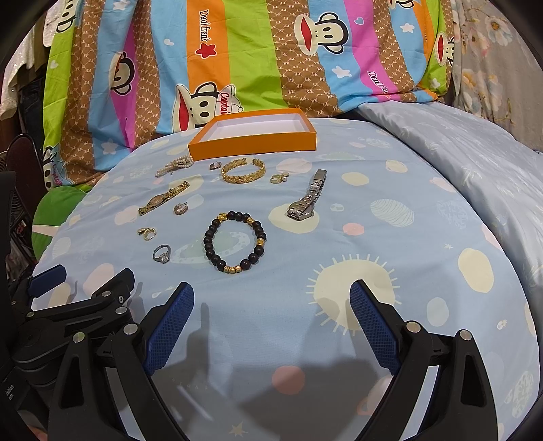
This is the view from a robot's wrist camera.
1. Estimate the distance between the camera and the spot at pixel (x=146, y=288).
0.153 meters
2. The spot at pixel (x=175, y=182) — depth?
0.277 meters
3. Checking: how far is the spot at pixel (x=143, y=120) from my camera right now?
0.533 meters
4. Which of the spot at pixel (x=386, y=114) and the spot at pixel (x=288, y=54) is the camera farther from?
the spot at pixel (x=288, y=54)
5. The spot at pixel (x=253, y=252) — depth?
0.166 meters
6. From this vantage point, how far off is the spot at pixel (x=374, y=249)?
0.162 meters
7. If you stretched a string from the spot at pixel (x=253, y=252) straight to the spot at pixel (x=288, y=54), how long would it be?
0.659 meters
